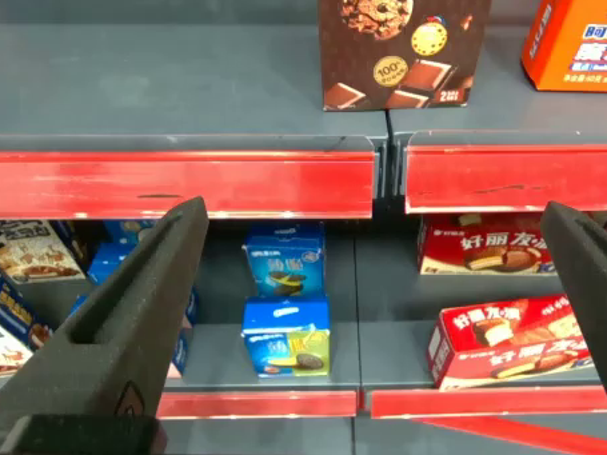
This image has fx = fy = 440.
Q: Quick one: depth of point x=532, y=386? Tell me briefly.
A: Point x=532, y=386 has a depth from the camera of 52.7 cm.
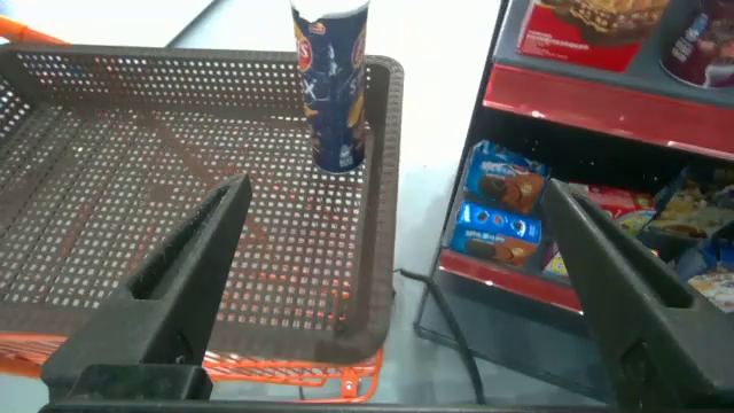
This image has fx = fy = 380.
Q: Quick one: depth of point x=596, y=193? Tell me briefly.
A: Point x=596, y=193 has a depth from the camera of 64.1 cm.
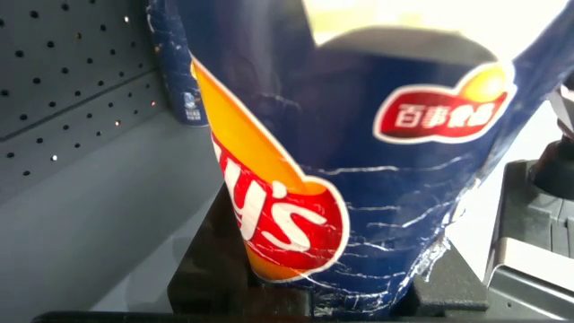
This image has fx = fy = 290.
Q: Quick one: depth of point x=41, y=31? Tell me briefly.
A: Point x=41, y=31 has a depth from the camera of 24.3 cm.
